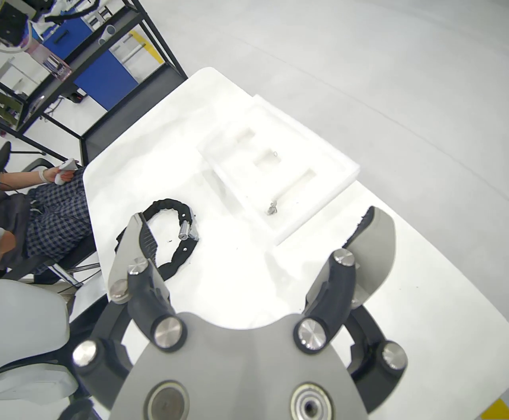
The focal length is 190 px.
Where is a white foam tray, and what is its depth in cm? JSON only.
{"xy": [264, 155], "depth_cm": 40.0}
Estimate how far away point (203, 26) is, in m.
1.975
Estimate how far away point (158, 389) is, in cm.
4.6
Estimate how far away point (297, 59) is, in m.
1.335
